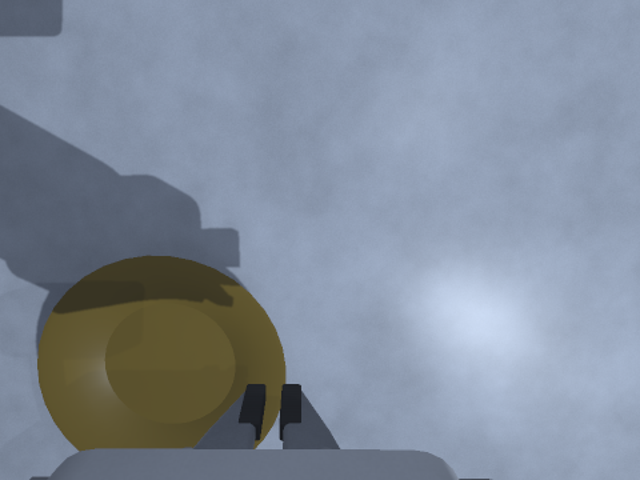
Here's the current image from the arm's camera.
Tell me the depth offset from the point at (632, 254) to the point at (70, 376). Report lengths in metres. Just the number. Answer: -0.039
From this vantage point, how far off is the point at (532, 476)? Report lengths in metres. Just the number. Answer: 0.232
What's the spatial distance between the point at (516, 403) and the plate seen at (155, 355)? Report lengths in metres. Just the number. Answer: 0.239
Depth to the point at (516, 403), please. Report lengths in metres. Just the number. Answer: 0.222
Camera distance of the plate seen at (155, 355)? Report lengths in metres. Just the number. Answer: 0.186
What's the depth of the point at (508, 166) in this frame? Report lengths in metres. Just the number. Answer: 0.197
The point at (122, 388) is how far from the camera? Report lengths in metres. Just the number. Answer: 0.187
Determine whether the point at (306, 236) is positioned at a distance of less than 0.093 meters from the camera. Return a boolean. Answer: false
